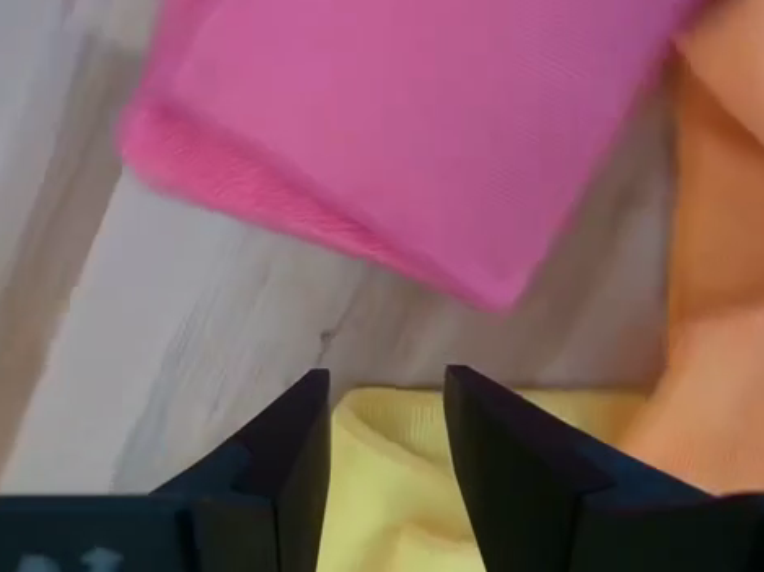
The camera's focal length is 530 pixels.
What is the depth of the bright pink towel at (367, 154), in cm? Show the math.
True span ≈ 16.9 cm
Opposite edges: (122, 154), (603, 154)
Span in pixels = 603 − 122 = 481 px
Distance from the camera = focal length × true span ÷ span in pixels = 530 × 16.9 ÷ 481 = 18.6 cm
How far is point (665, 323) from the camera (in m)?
0.19
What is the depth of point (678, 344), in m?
0.17
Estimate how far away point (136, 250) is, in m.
0.20
